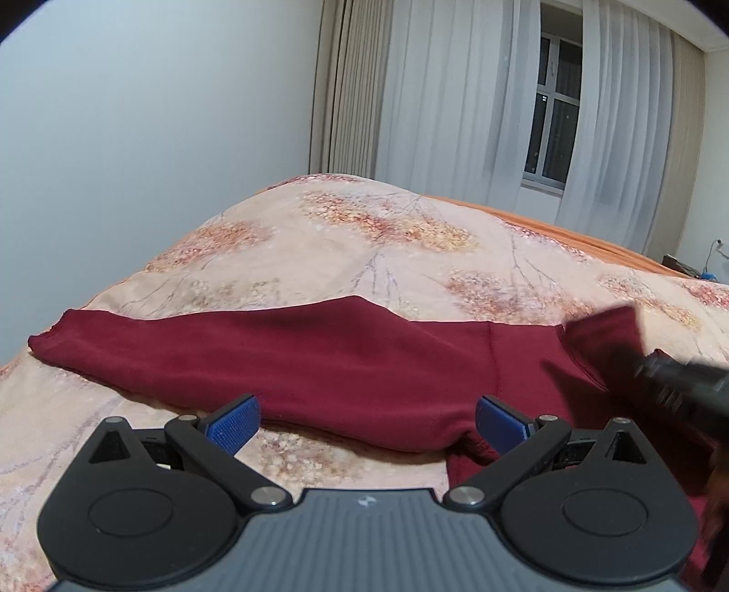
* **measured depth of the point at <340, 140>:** 2.340 m.
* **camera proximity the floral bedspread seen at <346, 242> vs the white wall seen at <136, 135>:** The floral bedspread.
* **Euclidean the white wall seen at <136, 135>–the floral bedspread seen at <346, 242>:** 1.185 m.
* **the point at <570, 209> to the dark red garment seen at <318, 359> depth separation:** 1.882 m.
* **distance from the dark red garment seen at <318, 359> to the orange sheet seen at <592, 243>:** 1.355 m.
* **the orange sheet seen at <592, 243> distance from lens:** 1.152 m.
